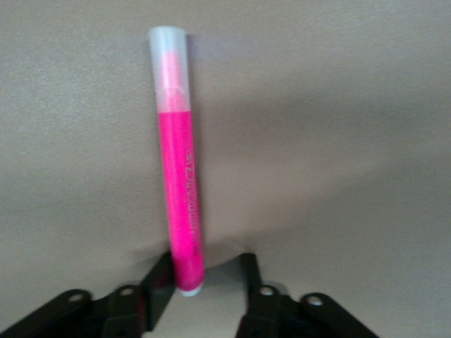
the magenta pen physical width ... 1.5 cm
the magenta pen estimated length ... 12.9 cm
distance from camera to the magenta pen ... 12.6 cm
